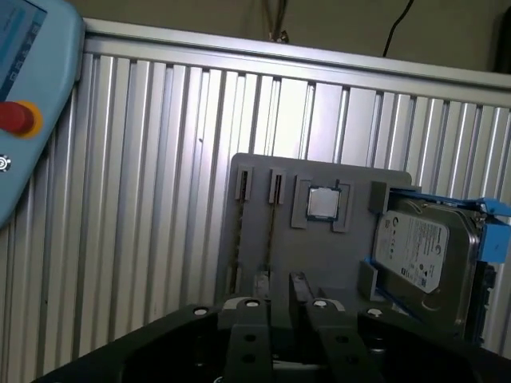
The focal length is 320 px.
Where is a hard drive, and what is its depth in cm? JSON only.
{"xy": [420, 251], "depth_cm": 27.1}
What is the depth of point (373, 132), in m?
0.36
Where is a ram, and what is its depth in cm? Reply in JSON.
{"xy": [271, 232], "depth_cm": 35.4}
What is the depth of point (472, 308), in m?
0.22
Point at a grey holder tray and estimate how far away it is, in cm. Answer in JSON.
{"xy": [255, 171], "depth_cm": 35.0}
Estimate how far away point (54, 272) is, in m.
0.36
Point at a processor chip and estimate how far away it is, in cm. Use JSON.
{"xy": [323, 204], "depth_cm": 34.6}
